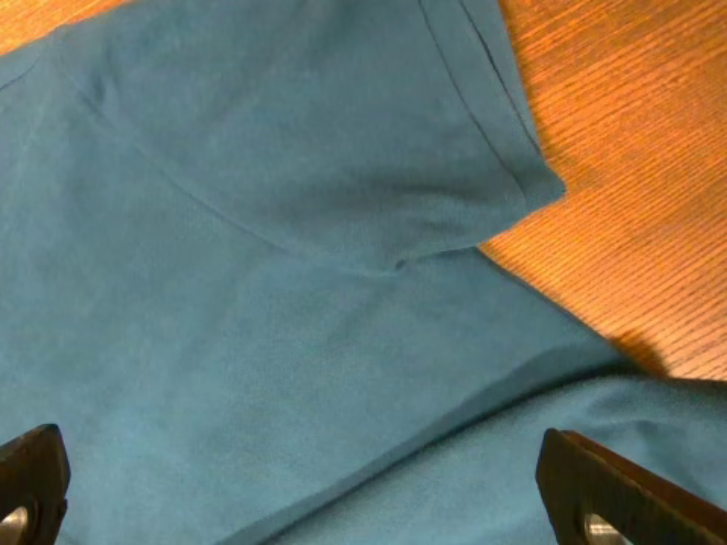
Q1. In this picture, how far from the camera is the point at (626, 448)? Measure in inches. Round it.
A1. 9 inches

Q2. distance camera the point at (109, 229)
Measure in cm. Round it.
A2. 24 centimeters

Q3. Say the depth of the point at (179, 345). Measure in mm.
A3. 237 millimeters

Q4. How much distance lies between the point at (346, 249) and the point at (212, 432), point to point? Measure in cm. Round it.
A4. 11 centimeters

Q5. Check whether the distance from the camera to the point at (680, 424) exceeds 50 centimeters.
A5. no

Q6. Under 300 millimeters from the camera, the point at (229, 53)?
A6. yes

